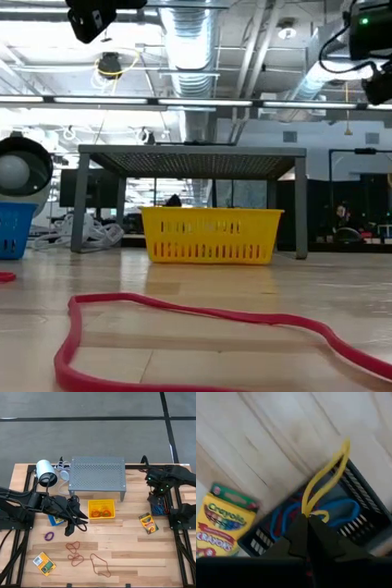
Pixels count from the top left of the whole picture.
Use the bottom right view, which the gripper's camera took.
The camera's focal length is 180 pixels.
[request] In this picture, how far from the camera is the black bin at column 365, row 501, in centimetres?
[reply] 23.2 centimetres
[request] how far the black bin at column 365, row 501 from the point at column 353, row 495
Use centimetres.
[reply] 2.1 centimetres
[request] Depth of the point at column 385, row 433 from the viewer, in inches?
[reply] 9.4 inches
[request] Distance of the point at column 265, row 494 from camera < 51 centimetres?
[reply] Yes
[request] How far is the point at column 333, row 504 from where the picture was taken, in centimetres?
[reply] 25.1 centimetres
